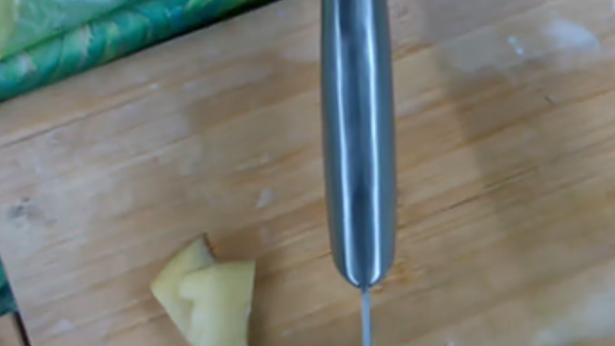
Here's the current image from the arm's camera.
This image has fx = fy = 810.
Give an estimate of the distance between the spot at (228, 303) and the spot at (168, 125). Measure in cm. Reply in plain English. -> The real-world distance between the spot at (228, 303) and the spot at (168, 125) is approximately 6.9 cm.
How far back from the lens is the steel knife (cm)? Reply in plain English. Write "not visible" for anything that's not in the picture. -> Seen from the camera, the steel knife lies at a depth of 17.2 cm.
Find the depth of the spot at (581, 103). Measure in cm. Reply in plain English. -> The spot at (581, 103) appears at a camera distance of 28.9 cm.
